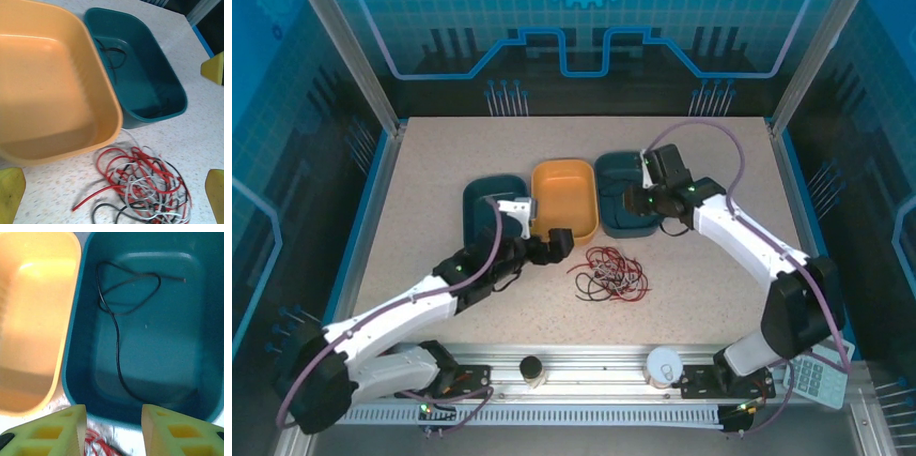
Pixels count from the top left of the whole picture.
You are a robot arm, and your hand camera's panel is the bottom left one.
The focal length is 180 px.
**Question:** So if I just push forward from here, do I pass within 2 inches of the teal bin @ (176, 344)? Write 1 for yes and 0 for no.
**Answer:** 0

